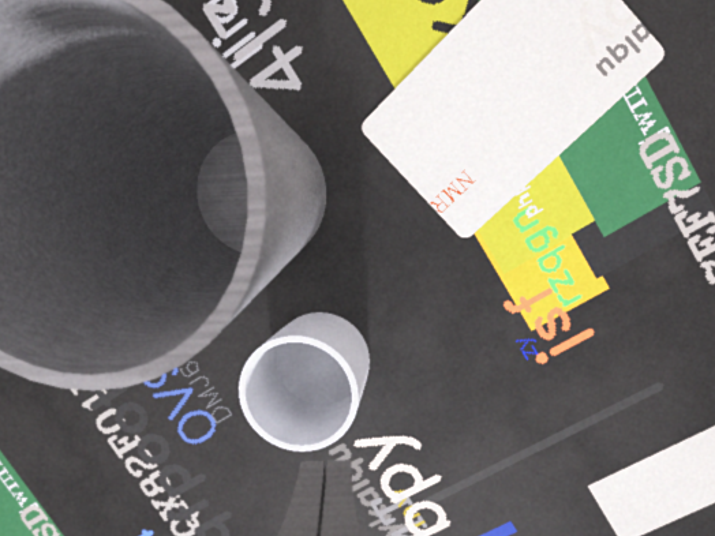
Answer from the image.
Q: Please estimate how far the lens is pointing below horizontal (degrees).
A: around 79°
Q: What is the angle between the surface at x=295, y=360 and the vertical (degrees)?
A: around 90°
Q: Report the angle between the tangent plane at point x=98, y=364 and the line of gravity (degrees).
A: around 6°
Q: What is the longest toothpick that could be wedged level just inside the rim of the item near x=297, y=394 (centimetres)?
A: around 3.4 centimetres
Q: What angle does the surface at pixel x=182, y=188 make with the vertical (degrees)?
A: around 6°
